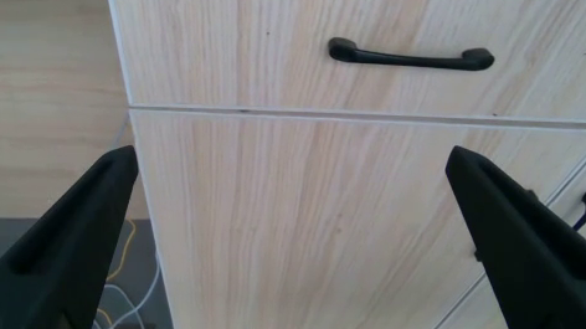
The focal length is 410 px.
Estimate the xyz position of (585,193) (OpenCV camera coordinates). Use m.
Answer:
(0.297, 0.030, 0.450)

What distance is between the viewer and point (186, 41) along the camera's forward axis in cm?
30.1

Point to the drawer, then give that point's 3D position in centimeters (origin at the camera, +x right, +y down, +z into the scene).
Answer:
(240, 30), at (-3.7, -9.4, 29.8)

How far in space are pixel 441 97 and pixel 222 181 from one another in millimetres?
208

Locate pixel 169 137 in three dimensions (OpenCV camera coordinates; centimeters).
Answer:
(-10.7, -2.3, 36.3)

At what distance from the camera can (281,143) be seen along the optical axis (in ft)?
1.227

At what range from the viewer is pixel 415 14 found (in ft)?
0.986

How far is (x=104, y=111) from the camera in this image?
92.3 cm

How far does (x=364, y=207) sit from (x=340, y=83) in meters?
0.157

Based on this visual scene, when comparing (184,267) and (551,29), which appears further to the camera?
(184,267)

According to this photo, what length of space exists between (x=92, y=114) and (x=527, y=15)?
0.871 meters

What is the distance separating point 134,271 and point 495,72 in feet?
3.265

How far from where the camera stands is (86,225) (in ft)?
0.302

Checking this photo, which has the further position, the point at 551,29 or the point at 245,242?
the point at 245,242

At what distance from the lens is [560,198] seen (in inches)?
17.86

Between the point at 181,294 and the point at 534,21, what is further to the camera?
the point at 181,294

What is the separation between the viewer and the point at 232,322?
2.049 ft

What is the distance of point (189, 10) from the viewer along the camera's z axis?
28.6 centimetres
